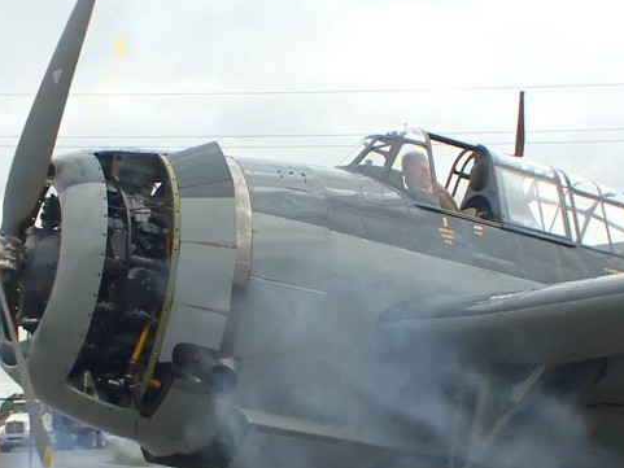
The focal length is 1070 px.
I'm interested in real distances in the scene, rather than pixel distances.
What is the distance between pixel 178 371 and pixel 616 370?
9.19 feet

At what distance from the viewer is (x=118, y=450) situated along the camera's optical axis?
9285 mm

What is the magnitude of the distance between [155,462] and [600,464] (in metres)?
3.20

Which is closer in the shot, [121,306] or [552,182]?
[121,306]

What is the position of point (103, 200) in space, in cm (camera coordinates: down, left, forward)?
(-20, 127, 655)

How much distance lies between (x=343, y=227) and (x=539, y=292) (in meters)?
1.48

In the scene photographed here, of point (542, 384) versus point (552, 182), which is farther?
point (552, 182)

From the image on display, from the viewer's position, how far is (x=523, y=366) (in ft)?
22.8

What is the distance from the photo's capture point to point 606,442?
782cm

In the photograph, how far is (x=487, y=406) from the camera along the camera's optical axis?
692 centimetres

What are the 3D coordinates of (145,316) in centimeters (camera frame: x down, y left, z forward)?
(51, 101, 656)

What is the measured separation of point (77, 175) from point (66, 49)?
2.51 ft

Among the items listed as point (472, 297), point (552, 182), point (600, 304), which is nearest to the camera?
point (600, 304)

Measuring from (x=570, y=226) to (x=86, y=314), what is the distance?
4.09 m

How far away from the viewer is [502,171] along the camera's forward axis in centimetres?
840

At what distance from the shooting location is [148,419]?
682cm

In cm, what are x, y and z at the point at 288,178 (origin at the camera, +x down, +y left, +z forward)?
(-38, 16, 735)

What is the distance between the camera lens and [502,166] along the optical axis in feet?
27.6

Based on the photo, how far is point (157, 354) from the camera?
6.60 metres

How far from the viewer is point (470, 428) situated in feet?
23.1

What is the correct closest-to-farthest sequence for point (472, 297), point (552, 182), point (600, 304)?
point (600, 304) < point (472, 297) < point (552, 182)

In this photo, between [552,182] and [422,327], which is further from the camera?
[552,182]

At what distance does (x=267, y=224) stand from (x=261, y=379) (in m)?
1.00
